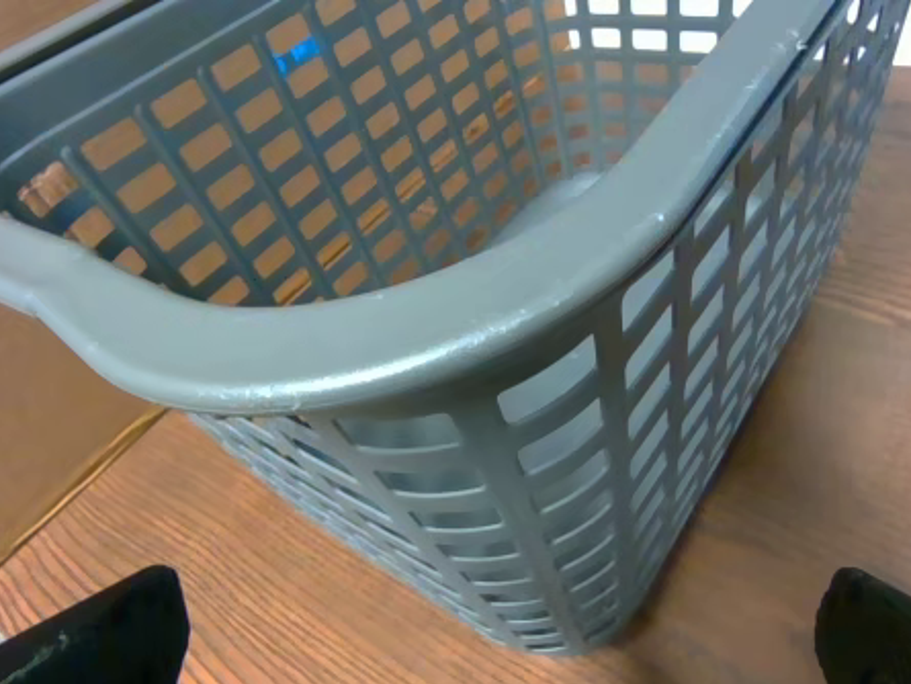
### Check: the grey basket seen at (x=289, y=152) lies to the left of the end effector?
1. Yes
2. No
1

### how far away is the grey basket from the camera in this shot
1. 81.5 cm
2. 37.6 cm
2

